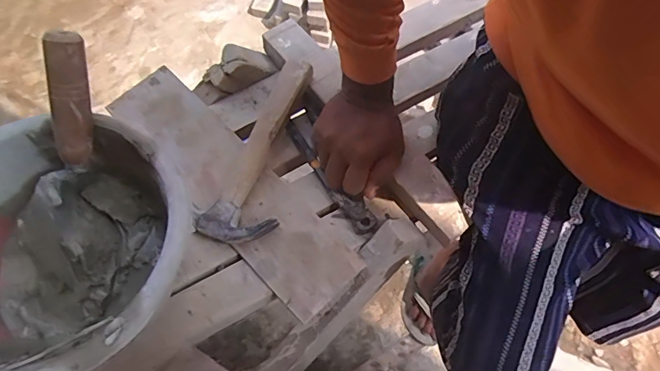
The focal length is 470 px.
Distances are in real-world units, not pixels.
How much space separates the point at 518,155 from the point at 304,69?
283mm

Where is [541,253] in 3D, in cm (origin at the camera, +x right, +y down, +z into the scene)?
(23.6, 7.5, 51.4)

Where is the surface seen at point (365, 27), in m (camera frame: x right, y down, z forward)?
(0.036, -0.161, 0.471)

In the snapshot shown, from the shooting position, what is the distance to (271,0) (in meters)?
2.68

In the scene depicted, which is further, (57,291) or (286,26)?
(286,26)

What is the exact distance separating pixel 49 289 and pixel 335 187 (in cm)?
32.4

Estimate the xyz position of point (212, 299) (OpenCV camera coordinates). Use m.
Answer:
(-0.136, 0.132, 0.540)

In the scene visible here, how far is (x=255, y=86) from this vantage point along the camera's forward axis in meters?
0.66

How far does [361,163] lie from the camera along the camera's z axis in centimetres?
54.1

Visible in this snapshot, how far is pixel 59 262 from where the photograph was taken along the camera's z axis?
485mm

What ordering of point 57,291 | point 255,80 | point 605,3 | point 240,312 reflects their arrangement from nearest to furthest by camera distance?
point 605,3 → point 57,291 → point 240,312 → point 255,80

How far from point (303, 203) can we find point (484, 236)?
8.77 inches

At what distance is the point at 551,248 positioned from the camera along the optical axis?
0.51 metres

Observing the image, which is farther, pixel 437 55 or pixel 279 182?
pixel 437 55

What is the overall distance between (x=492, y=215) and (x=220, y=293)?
0.33m

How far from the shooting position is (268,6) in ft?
8.74

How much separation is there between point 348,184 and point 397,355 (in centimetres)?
68.2

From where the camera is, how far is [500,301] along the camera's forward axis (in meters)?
0.53

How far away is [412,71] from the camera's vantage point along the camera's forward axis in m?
0.69

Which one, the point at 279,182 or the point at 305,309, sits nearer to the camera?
the point at 305,309

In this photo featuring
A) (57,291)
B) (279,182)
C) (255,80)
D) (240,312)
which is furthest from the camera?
(255,80)

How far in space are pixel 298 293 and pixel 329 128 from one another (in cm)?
19.7

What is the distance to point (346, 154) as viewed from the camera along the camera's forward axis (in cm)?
53.9
